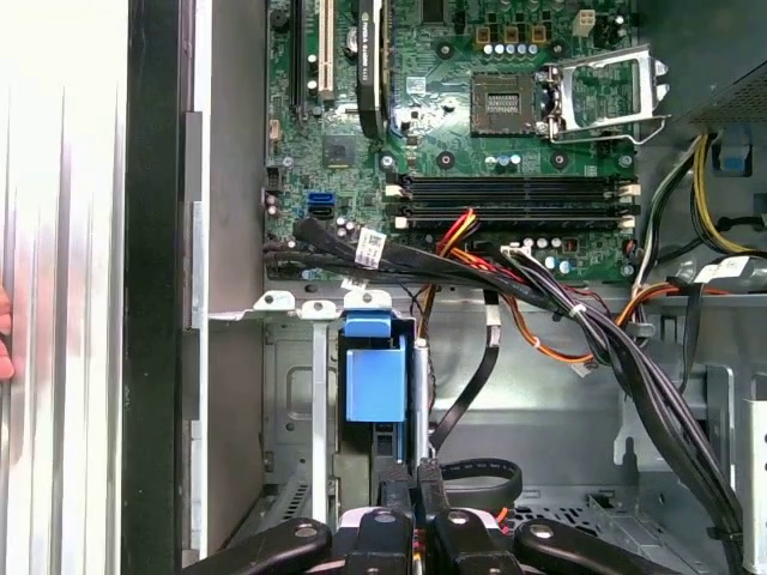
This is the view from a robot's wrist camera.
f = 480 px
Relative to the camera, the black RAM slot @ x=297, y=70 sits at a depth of 309 mm.
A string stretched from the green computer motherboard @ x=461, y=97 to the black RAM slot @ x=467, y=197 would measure 69 mm.
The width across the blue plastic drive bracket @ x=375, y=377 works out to 21 mm.
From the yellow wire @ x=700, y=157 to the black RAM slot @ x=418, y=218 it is 180 mm.
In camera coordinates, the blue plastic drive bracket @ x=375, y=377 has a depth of 173 mm.
